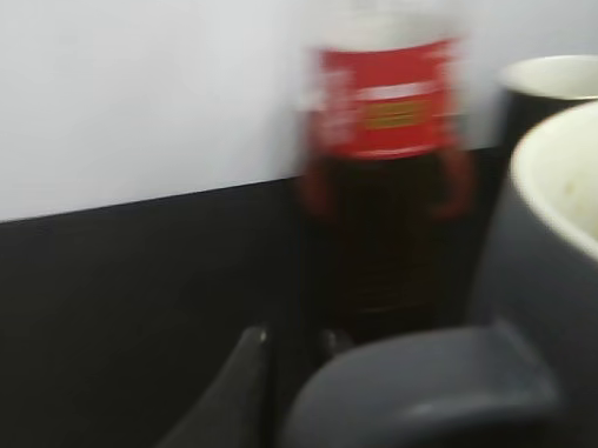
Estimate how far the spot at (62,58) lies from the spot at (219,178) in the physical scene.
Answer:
It comes to 5.6 inches.
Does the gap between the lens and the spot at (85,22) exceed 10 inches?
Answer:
yes
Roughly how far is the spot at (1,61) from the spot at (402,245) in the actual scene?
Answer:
About 12.0 inches apart.
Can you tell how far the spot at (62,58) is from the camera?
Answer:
Roughly 15.7 inches.
